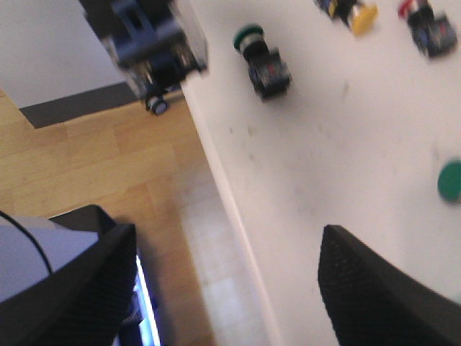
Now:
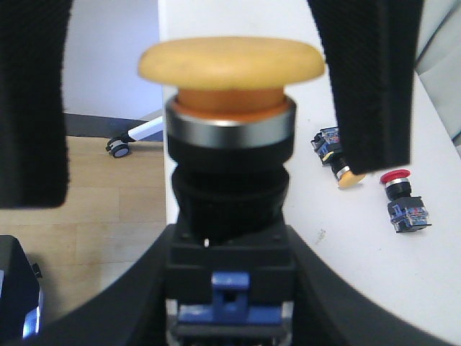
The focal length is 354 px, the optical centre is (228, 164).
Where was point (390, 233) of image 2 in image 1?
[421, 64]
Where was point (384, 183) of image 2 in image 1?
[403, 16]
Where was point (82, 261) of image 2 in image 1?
[161, 211]
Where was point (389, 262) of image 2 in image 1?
[426, 90]
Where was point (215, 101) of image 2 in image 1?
out of view
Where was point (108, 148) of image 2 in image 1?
[148, 108]
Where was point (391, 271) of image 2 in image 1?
[430, 98]
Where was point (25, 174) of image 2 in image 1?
moved
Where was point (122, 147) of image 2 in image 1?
[160, 103]
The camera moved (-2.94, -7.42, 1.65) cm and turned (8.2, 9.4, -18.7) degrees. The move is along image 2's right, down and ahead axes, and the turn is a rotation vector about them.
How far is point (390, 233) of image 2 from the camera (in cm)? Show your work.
In image 1: (421, 64)
Lens distortion: small
With the camera's turn undone = (421, 64) rotated by (-8.2, -9.4, 18.7) degrees = (361, 173)
Disparity in y = 173 - 233 = -60 px
Pixels from centre = 173 - 164 = 9 px
Depth = (focal length * move down - pixels from centre * move ahead) / disparity = (354 * (-7.42) - 9 * 1.65) / (-60) = (-2626.68 - 14.85) / (-60) = -2641.53 / (-60) = 44.0 cm
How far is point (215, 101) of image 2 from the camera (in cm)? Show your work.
In image 1: out of view, so can't triangulate
Depth ~ 8.1 cm
